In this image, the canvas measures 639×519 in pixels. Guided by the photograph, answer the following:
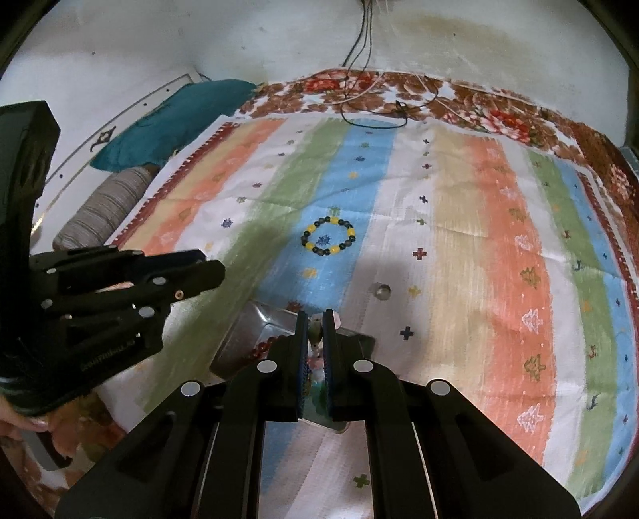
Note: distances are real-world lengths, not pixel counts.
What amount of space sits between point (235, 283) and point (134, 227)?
387 millimetres

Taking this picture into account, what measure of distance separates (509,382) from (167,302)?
330mm

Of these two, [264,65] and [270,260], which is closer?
[270,260]

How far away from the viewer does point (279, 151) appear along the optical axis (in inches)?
21.68

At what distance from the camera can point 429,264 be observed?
1.007 ft

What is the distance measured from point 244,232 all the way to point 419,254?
27.8 cm

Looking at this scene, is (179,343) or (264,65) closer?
(179,343)

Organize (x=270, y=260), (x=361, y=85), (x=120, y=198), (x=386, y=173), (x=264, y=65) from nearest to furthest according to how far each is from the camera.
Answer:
(x=270, y=260) → (x=386, y=173) → (x=120, y=198) → (x=361, y=85) → (x=264, y=65)

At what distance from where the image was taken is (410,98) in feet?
2.07

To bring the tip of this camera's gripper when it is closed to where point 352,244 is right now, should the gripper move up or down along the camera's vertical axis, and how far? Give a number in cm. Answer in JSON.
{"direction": "up", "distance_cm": 6.0}

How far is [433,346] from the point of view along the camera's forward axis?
24.4cm

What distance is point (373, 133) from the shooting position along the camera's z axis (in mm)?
542

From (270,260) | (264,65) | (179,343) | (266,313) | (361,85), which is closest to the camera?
(266,313)

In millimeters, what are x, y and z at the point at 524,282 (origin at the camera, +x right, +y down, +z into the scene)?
(299, 31, 262)

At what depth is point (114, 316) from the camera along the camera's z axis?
6.7 centimetres

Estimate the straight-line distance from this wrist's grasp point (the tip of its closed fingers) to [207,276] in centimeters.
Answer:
7.1

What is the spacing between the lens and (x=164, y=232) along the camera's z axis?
1.456 feet

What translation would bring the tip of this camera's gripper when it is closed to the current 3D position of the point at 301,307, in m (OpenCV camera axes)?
(-0.023, 0.022, 0.177)

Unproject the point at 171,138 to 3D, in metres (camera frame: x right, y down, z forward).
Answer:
(-0.485, -0.403, 0.631)

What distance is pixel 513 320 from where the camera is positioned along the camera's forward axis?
24.0 centimetres

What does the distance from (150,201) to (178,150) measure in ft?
0.75

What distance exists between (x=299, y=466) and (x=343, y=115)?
2.587 ft

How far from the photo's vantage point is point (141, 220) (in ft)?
1.63

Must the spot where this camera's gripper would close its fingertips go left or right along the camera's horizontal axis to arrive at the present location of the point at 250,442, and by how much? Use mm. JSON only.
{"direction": "left", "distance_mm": 18}

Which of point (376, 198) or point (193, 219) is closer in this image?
point (376, 198)

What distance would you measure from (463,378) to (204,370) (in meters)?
0.30

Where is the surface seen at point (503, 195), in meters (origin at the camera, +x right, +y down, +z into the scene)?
(0.360, -0.128, 0.366)
